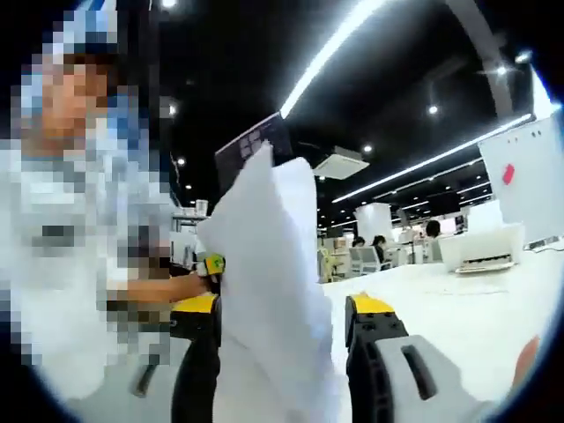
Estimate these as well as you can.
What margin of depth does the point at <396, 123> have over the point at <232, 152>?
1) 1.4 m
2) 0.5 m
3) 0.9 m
1)
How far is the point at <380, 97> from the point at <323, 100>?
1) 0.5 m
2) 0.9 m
2)
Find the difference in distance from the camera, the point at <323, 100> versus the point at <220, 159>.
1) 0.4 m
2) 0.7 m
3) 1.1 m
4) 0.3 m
3)
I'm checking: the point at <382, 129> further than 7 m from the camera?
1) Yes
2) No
2)
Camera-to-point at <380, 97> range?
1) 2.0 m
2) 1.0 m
1)
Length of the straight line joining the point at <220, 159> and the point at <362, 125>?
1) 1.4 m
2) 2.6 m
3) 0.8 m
2)
